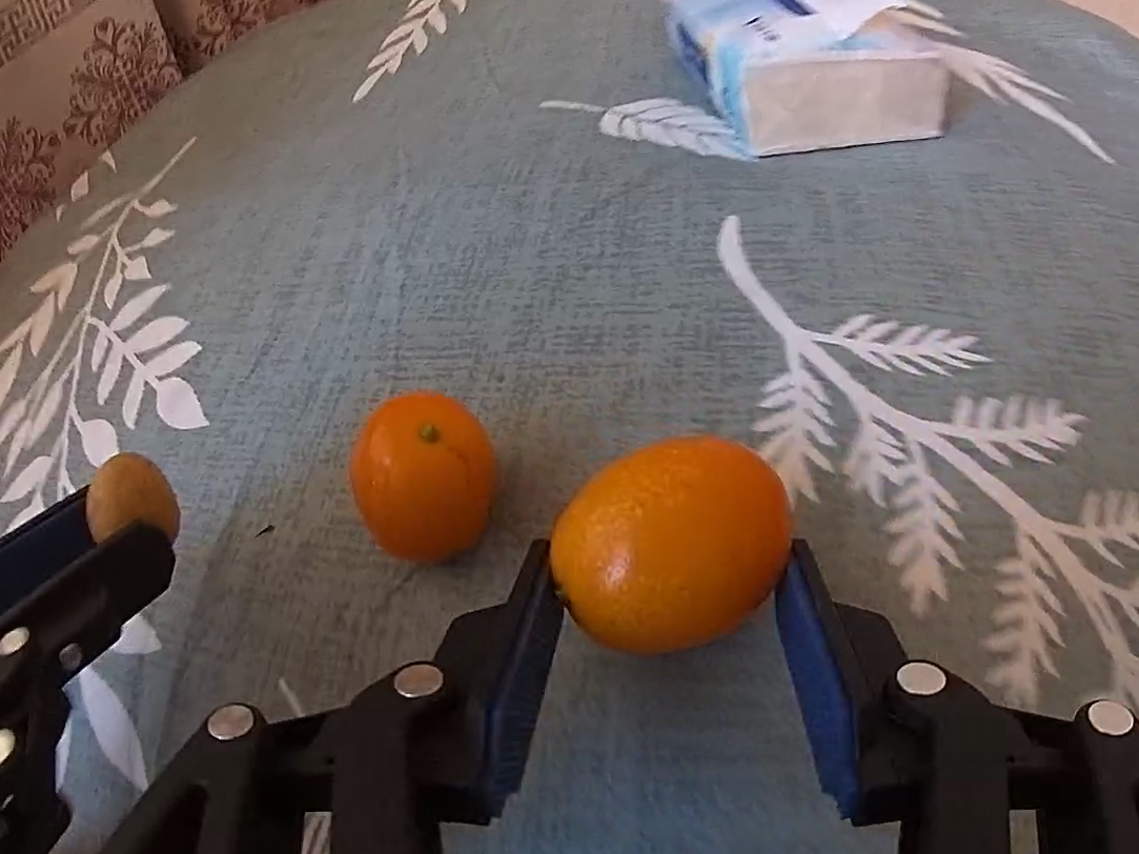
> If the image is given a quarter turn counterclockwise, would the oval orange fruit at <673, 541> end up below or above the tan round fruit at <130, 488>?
above
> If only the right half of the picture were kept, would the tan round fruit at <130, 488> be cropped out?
yes
